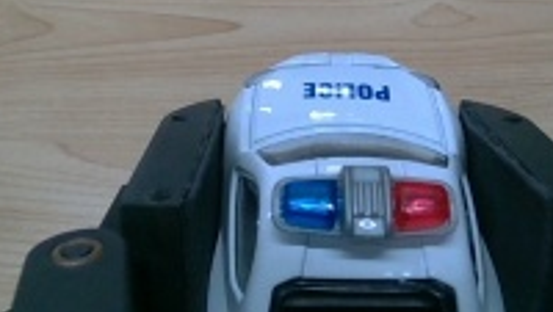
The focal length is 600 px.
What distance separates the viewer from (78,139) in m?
0.204

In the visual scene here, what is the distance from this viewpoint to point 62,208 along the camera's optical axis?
0.633ft

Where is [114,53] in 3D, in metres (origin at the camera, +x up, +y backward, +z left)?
(0.038, -0.219, 0.059)

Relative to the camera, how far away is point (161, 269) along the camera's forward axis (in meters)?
0.072

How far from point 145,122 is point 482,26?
12.3cm

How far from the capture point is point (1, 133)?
0.680 feet

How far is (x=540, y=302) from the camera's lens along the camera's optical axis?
0.071m

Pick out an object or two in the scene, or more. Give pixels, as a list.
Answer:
- white toy police car (355,252)

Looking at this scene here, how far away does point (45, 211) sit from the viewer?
19.3 centimetres

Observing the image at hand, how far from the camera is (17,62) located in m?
0.221

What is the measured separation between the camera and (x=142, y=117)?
0.205 metres

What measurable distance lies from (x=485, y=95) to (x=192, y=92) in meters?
0.099

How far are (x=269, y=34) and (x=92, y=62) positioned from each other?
6.5 centimetres

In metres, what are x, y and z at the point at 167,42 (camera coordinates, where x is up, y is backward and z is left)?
(0.042, -0.219, 0.040)

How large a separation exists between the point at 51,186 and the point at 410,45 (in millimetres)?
130
